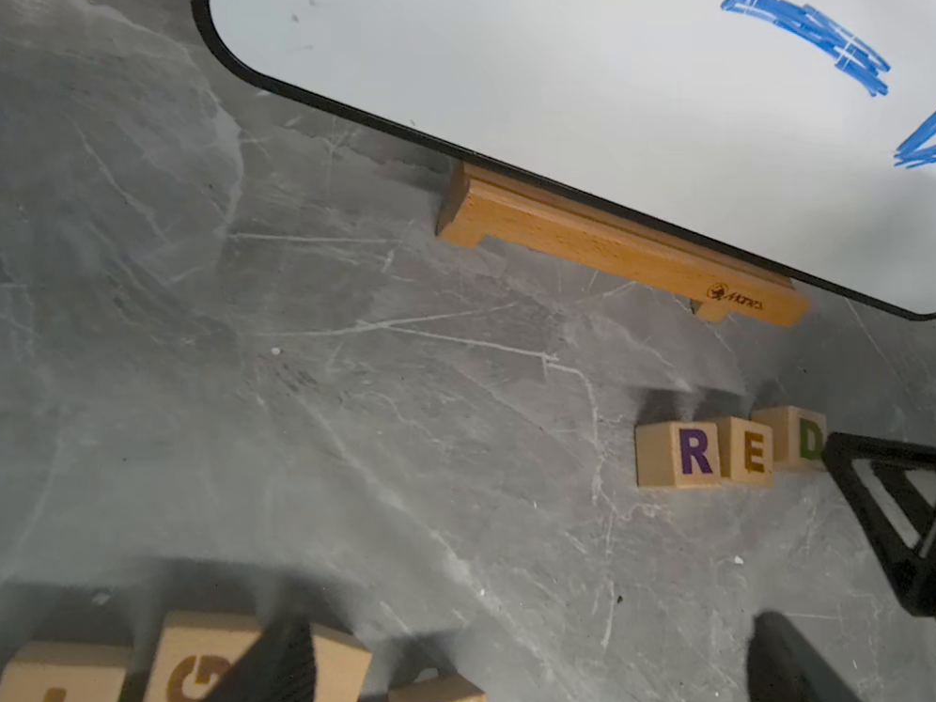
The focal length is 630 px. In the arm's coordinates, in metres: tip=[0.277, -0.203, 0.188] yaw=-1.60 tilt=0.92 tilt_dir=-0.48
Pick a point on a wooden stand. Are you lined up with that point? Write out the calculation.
Wooden stand: pixel (492, 207)
Going straight down, the gripper lands at: (314, 570)
Error right in the image ~ 0.042 m
Error up in the image ~ 0.125 m
Image right, in the arm's axes = (cos(yaw), sin(yaw)) = (cos(-1.60), sin(-1.60)) = (-0.029, -1.000)
Image up, in the arm's axes = (-sin(yaw), cos(yaw)) = (1.000, -0.029)
Move = error right * image right + error up * image up = 0.042 * (-0.029, -1.000) + 0.125 * (1.000, -0.029) = (0.124, -0.046) m
New position = tip + move = (0.277, -0.203) + (0.124, -0.046) = (0.401, -0.249) m
Length of the move = sqrt(0.124**2 + (-0.046)**2) = 0.132 m
Lined up (within 0.02 m)? 0.132 >= 0.02, so no
